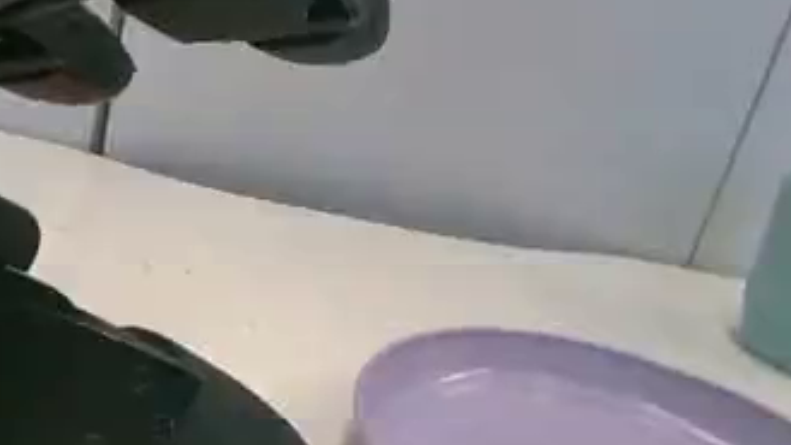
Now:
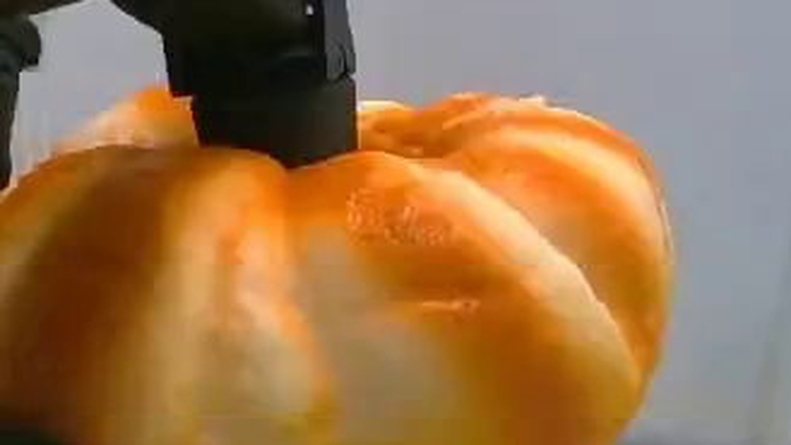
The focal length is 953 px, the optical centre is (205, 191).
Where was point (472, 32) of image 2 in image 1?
out of view
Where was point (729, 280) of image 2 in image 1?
[687, 127]
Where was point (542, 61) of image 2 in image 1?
out of view
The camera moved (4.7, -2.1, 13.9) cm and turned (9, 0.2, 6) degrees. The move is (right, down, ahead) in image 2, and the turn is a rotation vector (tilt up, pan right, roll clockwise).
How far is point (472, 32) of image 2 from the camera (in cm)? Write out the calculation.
In image 1: out of view, so can't triangulate
Depth by eye ≈ 40.4 cm
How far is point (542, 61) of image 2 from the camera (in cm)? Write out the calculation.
In image 1: out of view, so can't triangulate
Depth by eye ≈ 40.7 cm
